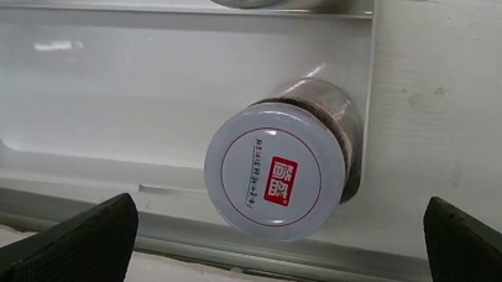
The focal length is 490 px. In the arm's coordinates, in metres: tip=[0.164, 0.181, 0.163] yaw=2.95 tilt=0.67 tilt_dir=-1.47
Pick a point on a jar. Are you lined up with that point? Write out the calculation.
Jar: pixel (281, 166)
Going straight down, the gripper lands at: (313, 163)
Error right in the image ≈ -0.014 m
Error up in the image ≈ -0.002 m
Image right, in the arm's axes = (cos(yaw), sin(yaw)) = (cos(2.95), sin(2.95)) = (-0.982, 0.190)
Image up, in the arm's axes = (-sin(yaw), cos(yaw)) = (-0.190, -0.982)
Move = error right · image right + error up · image up = -0.014 · (-0.982, 0.190) + (-0.002) · (-0.190, -0.982) = (0.014, -0.001) m
Target = tip + move = (0.164, 0.181) + (0.014, -0.001) = (0.178, 0.180) m
Length of the move = √(0.014² + (-0.001)²) = 0.014 m
Lined up (within 0.02 m)? 0.014 < 0.02, so yes
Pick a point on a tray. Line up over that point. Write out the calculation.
Tray: pixel (99, 76)
Going straight down, the gripper lands at: (313, 163)
Error right in the image ≈ -0.162 m
Error up in the image ≈ 0.025 m
Image right, in the arm's axes = (cos(yaw), sin(yaw)) = (cos(2.95), sin(2.95)) = (-0.982, 0.190)
Image up, in the arm's axes = (-sin(yaw), cos(yaw)) = (-0.190, -0.982)
Move = error right · image right + error up · image up = -0.162 · (-0.982, 0.190) + 0.025 · (-0.190, -0.982) = (0.154, -0.055) m
Target = tip + move = (0.164, 0.181) + (0.154, -0.055) = (0.318, 0.126) m
Length of the move = √(0.154² + (-0.055)²) = 0.164 m
Already lined up (within 0.02 m)? 0.164 ≥ 0.02, so no
